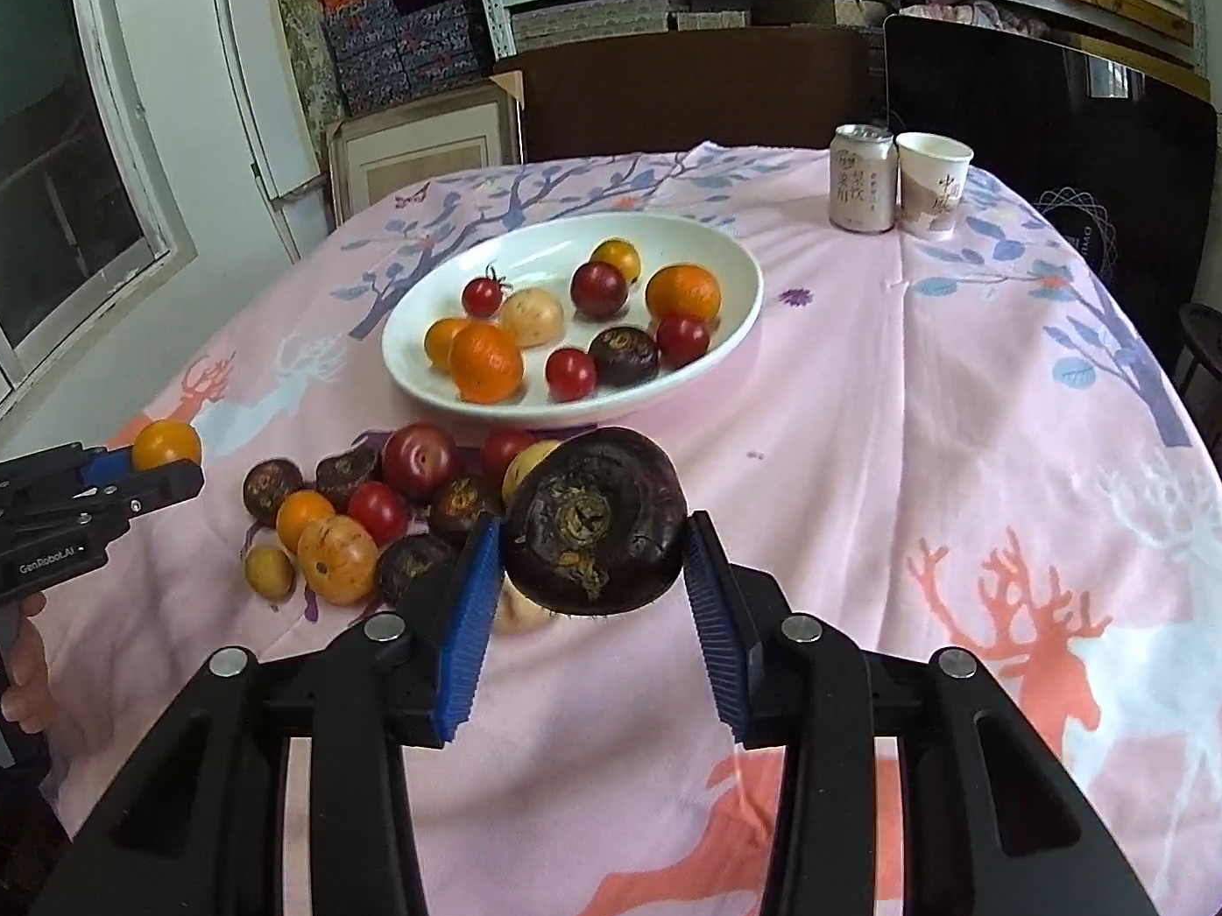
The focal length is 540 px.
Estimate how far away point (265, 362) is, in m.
0.414
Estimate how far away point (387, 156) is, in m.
1.335
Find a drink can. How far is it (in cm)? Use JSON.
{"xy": [862, 151], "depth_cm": 38.7}
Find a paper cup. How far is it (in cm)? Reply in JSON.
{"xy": [935, 163], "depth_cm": 35.3}
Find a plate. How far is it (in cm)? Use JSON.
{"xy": [540, 253], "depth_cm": 44.1}
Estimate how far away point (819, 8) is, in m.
0.924
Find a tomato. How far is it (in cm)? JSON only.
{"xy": [570, 372], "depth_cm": 29.0}
